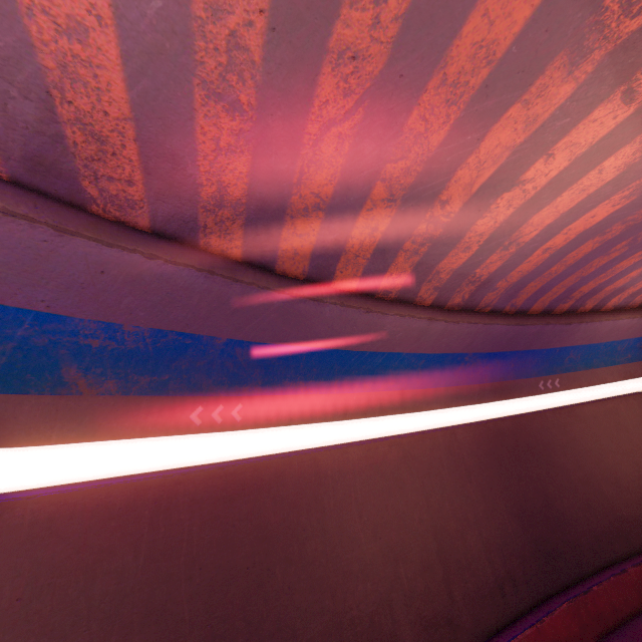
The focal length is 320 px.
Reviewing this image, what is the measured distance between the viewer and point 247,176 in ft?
18.1

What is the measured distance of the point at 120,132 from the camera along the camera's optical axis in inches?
176

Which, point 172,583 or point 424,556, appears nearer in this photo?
point 172,583

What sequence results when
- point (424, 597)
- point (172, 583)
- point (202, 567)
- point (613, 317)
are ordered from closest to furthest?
point (172, 583)
point (202, 567)
point (424, 597)
point (613, 317)

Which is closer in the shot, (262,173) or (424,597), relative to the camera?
(262,173)

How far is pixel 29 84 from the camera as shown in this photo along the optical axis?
3795 millimetres

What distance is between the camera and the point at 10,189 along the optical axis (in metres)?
4.41

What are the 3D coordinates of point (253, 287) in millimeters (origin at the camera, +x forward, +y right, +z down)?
(7008, -1478, -734)

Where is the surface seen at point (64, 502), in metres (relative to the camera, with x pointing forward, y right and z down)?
(5.82, -4.64, 3.28)

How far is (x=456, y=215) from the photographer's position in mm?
7703

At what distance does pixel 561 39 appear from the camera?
4.48 m

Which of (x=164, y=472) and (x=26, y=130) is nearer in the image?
(x=26, y=130)

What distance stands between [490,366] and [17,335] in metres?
15.8

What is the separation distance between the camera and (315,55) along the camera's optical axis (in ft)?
13.8

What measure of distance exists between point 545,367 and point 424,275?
10921 millimetres

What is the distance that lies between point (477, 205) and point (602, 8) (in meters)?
3.62

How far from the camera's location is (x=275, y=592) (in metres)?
7.56

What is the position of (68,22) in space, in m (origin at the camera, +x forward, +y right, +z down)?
(3.44, -2.70, -3.20)

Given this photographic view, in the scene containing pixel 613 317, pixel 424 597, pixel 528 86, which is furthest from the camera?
pixel 613 317

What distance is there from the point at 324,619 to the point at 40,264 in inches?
386

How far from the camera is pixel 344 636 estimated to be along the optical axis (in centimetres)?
805

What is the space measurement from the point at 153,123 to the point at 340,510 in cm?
1017

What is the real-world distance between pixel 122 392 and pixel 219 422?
92.2 inches
